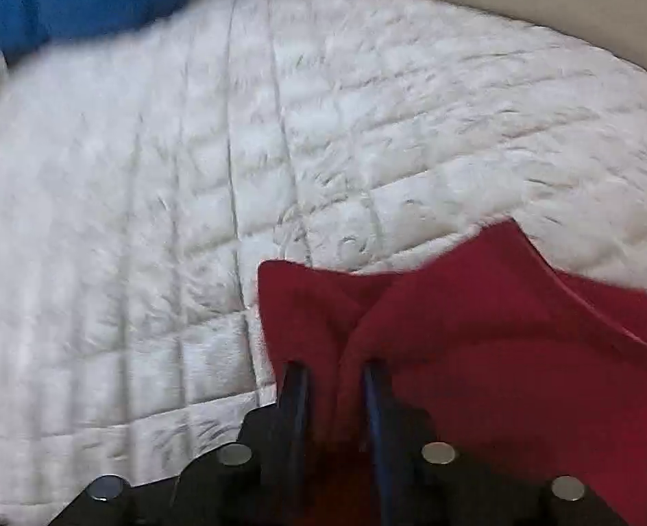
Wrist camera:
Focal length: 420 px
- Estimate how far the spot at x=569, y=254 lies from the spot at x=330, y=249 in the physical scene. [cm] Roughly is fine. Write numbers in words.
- ten centimetres
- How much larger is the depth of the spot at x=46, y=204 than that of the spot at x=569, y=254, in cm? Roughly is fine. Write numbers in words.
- nine centimetres
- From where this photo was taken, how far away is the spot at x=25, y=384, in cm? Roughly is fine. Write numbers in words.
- eighteen centimetres
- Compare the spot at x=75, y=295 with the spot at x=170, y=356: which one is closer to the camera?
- the spot at x=170, y=356
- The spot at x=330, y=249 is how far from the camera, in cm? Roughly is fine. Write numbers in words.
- eighteen centimetres
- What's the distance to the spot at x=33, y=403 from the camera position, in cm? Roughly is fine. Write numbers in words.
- seventeen centimetres
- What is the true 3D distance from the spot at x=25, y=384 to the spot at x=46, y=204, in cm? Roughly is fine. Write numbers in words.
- thirteen centimetres
